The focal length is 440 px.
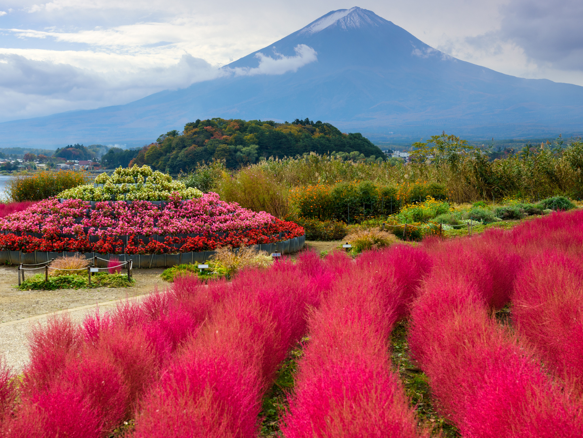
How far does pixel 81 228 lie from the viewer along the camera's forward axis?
874cm

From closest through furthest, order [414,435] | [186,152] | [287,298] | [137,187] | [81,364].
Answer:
[414,435], [81,364], [287,298], [137,187], [186,152]

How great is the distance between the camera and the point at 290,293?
14.8ft

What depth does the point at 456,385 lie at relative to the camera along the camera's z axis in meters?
2.61

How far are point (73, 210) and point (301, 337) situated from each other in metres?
7.49

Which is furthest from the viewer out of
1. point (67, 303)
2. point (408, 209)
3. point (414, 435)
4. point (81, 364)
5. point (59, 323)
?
point (408, 209)

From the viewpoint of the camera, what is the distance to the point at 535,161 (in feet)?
52.4

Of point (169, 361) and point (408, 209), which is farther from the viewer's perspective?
point (408, 209)

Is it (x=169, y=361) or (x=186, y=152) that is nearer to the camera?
(x=169, y=361)

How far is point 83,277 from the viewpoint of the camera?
22.9ft

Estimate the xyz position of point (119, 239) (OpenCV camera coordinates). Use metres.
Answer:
(-3.47, 0.41, 8.73)

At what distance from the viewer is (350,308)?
137 inches

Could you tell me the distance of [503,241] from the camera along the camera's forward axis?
7029mm

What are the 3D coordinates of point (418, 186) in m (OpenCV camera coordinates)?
(3.88, -0.99, 13.98)

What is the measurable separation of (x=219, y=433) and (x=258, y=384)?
0.83 meters

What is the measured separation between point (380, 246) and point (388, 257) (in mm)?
3341

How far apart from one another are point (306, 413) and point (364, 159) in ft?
103

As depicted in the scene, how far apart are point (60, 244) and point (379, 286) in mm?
6697

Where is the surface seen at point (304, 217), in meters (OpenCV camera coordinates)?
(0.37, -0.04, 12.98)

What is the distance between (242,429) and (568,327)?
2.56m

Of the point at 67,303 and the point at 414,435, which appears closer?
the point at 414,435

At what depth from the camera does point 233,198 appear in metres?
12.9

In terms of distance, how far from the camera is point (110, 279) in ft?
22.8
